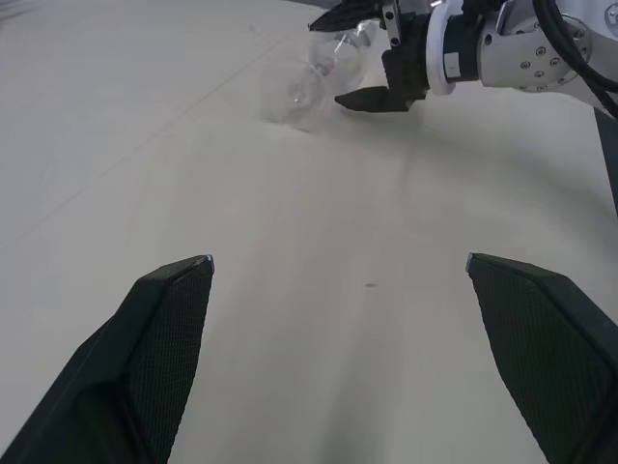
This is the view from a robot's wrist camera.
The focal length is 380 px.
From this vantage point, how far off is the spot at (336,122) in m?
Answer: Looks like 0.367 metres.
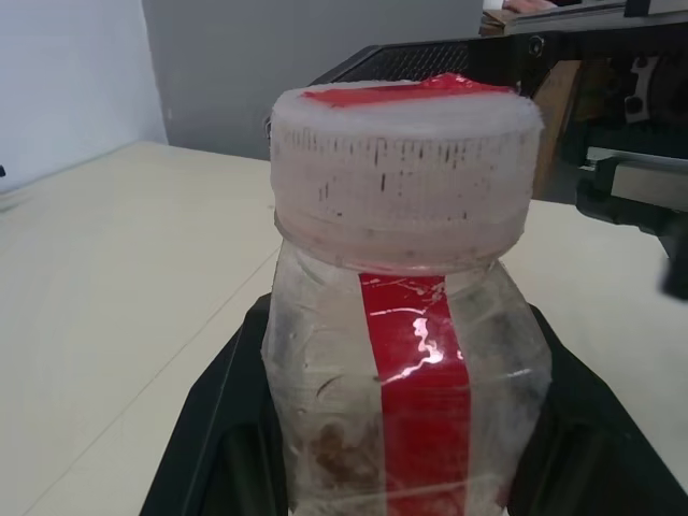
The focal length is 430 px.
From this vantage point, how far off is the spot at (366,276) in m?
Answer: Looks like 0.063 metres.
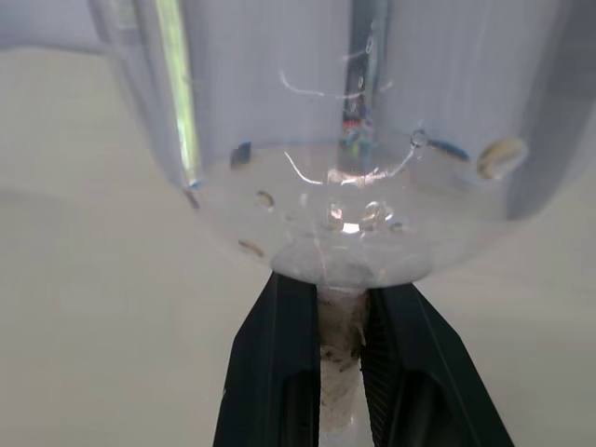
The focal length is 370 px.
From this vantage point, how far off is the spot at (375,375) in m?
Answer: Looks like 0.070 metres.
